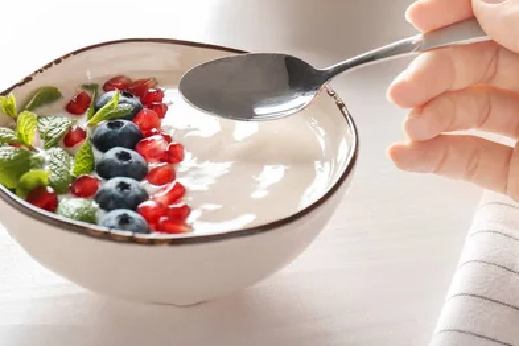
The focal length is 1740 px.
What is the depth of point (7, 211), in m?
0.542
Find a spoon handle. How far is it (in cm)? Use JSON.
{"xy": [458, 33], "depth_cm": 59.7}
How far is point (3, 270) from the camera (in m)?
0.599
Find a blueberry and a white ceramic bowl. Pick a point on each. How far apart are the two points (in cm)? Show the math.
Blueberry: pixel (120, 194), depth ≈ 55.3 cm
White ceramic bowl: pixel (157, 251), depth ≈ 52.7 cm
Gap in the image plane ≈ 2.1 cm
Depth gap = 55.3 − 52.7 = 2.6 cm
Total distance = √(gap in the image plane² + depth gap²) = √(2.1² + 2.6²) = 3.3 cm
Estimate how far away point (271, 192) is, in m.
0.578
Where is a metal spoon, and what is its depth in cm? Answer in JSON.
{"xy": [305, 81], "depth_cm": 62.0}
